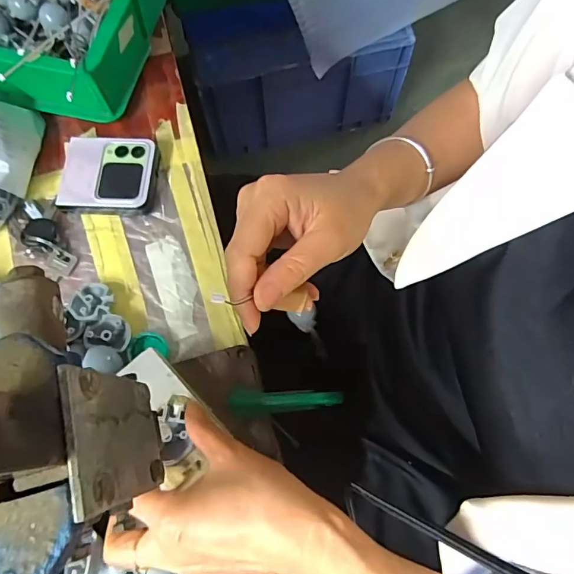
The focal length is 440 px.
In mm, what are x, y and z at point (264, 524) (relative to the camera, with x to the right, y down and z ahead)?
(-13, 131, 248)

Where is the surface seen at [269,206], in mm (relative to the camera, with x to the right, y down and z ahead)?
(-9, -44, 239)

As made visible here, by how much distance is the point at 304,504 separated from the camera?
25.6 cm

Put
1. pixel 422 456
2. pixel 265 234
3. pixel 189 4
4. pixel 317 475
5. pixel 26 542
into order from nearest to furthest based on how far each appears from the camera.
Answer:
pixel 26 542 → pixel 265 234 → pixel 422 456 → pixel 317 475 → pixel 189 4

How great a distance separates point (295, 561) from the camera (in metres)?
0.249

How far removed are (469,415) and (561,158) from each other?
0.641 ft

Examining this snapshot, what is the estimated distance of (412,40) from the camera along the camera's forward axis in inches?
42.30

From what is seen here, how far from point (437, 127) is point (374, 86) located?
90.8cm

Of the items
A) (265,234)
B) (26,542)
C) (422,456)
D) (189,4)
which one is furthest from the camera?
(189,4)

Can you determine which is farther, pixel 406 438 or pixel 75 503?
pixel 406 438

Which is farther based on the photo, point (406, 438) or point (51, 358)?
point (406, 438)

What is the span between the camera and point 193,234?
0.424 m

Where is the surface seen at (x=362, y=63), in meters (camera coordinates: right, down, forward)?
(0.186, -0.552, 1.083)

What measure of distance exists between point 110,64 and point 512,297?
41.7 centimetres

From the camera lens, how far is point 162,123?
18.64 inches

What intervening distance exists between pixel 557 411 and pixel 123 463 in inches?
8.63

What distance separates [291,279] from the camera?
0.244 meters

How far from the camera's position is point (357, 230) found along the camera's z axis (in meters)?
0.262

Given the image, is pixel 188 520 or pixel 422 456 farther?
pixel 422 456

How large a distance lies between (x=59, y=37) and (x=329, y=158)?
104.4 centimetres

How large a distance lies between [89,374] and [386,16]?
1.109 m

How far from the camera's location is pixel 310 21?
968 millimetres

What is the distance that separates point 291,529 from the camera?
248mm
